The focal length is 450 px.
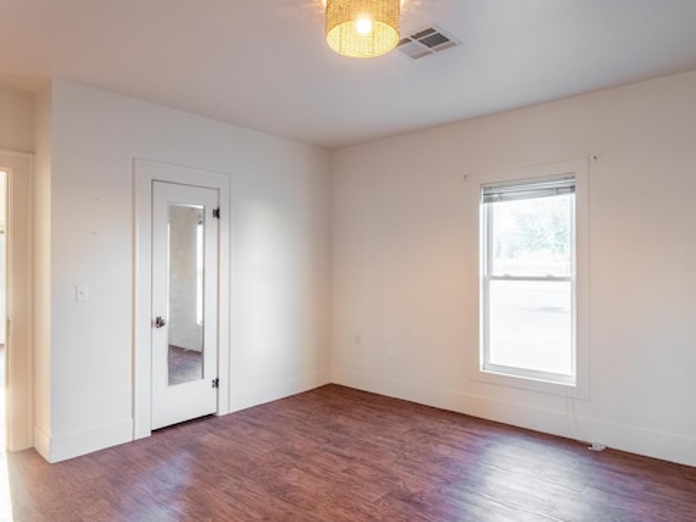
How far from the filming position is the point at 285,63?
308cm

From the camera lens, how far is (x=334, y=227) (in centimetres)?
547

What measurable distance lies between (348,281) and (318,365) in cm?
107

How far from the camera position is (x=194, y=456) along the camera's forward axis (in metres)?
3.30

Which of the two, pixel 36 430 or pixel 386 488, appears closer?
pixel 386 488

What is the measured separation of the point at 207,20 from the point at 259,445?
297 centimetres

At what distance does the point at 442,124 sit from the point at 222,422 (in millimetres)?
3498

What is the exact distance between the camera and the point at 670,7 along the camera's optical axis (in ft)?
8.05

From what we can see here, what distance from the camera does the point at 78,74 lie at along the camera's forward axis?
126 inches

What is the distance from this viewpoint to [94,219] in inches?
135

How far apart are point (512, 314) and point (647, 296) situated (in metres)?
1.05

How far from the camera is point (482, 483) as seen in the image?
293 centimetres

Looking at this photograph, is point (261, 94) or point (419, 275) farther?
point (419, 275)

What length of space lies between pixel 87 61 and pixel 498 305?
148 inches

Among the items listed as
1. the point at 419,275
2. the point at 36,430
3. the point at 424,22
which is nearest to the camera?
the point at 424,22

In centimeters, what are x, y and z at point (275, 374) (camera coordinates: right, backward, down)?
(-78, -479, 122)

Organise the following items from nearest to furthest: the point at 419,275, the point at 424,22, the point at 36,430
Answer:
the point at 424,22, the point at 36,430, the point at 419,275

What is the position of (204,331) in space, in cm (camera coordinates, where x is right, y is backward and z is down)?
(-133, -414, 66)

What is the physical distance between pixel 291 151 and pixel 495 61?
2.53 m

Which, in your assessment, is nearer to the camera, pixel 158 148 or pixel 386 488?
pixel 386 488

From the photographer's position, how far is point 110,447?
3.42 m

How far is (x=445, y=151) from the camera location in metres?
4.50

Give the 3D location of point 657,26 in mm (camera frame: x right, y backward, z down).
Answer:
(1751, -2649, -1322)
